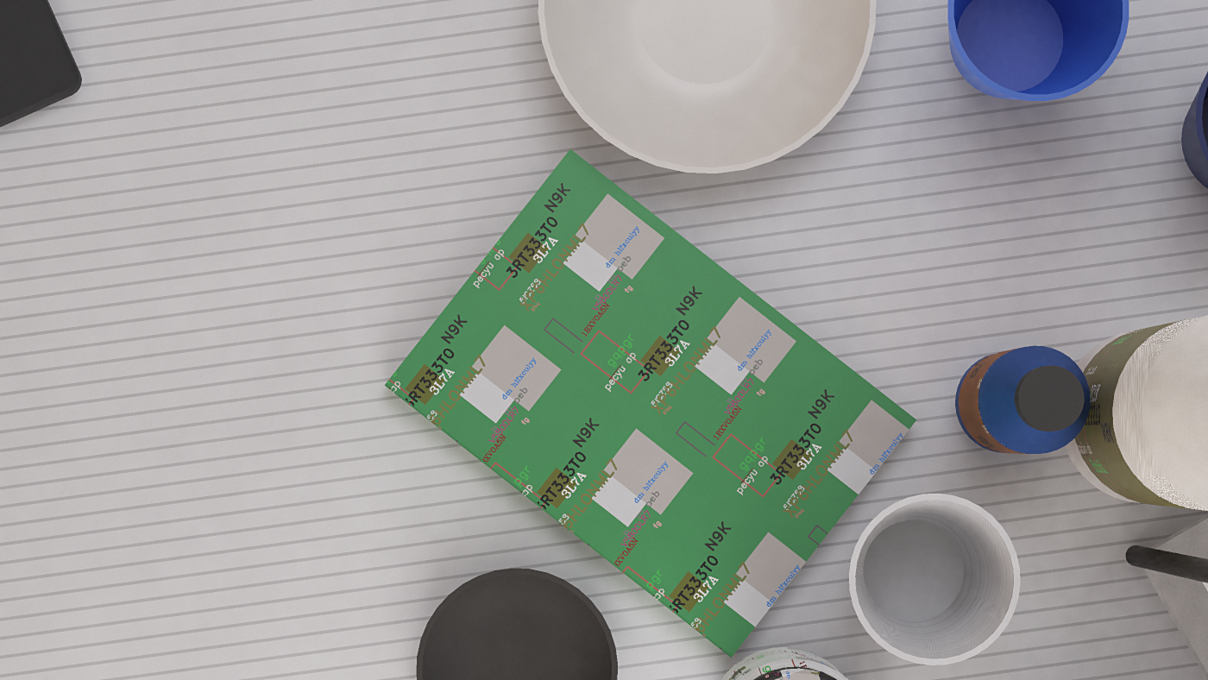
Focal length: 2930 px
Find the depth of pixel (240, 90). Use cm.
That's 149cm.
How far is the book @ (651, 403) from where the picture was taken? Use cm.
Roughly 147cm.
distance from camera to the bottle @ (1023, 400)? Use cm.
About 133cm.
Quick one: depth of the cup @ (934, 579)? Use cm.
Roughly 148cm.
